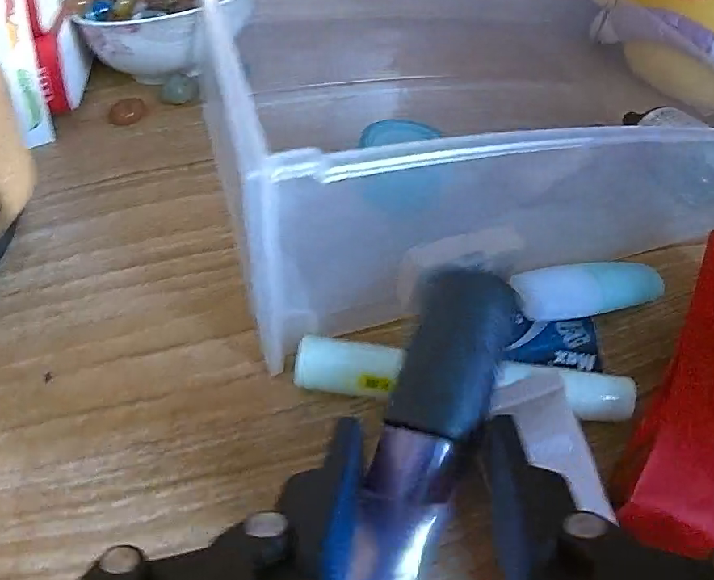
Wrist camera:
(1) Which one is deeper in the image, the surface at (657, 308) or the surface at (467, 575)?
Solution: The surface at (657, 308) is farther.
(2) Work out how far the surface at (657, 308) is from the surface at (467, 575).
Solution: Roughly 13.7 cm in a straight line.
(3) Estimate depth: the surface at (117, 487).
Solution: It's 12.4 cm away.
(4) depth from camera for the surface at (289, 298)
Solution: Somewhere near 12.7 cm.
(5) The surface at (506, 239) vs the surface at (378, 558): how much deeper into the scene is the first?
Solution: Something like 4.4 cm.
(6) Find the distance between the surface at (117, 487) and the surface at (506, 239).
Solution: roughly 13.8 cm
(7) distance camera the surface at (451, 387)
Solution: Depth: 11.5 cm.
